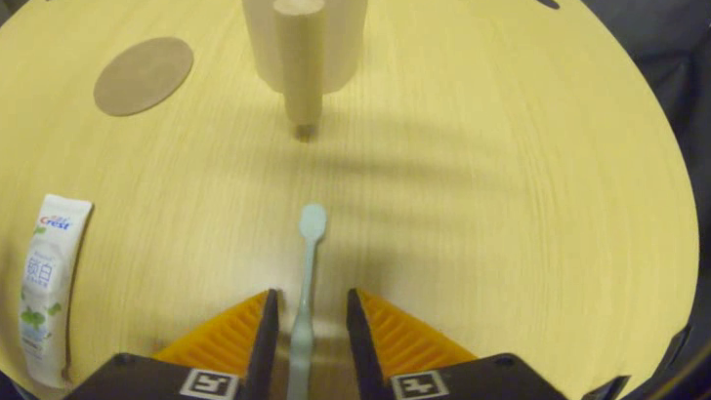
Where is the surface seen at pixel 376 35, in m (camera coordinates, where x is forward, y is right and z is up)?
(0.233, 0.022, 0.156)

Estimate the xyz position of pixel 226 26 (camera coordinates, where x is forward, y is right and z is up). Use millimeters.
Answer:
(220, -111, 171)

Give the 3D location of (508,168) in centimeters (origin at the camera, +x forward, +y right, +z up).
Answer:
(19.9, 10.6, 2.1)

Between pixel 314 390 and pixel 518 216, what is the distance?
0.548 feet

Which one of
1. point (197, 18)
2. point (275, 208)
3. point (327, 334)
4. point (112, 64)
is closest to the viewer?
point (327, 334)

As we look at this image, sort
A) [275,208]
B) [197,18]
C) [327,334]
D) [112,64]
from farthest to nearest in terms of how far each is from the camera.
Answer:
1. [197,18]
2. [112,64]
3. [275,208]
4. [327,334]

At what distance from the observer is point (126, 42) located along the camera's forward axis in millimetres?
202

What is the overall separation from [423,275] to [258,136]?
136 mm

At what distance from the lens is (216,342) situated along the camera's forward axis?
9.6cm

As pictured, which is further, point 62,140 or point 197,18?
point 197,18

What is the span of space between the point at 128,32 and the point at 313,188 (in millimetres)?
267

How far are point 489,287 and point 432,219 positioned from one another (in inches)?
2.35

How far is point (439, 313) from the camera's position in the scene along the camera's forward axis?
16.0 centimetres

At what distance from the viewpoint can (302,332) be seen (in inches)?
5.72

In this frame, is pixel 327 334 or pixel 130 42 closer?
pixel 327 334

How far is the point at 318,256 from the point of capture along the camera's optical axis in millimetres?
165

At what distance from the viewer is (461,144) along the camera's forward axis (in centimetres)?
20.1

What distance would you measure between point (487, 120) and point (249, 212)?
0.587 ft

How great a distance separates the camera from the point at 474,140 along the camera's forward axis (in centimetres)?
20.4

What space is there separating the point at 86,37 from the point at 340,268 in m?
0.368

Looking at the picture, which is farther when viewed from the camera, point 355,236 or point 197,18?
point 197,18

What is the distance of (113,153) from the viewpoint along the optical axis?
0.166 m

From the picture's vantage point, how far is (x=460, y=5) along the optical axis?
271 mm
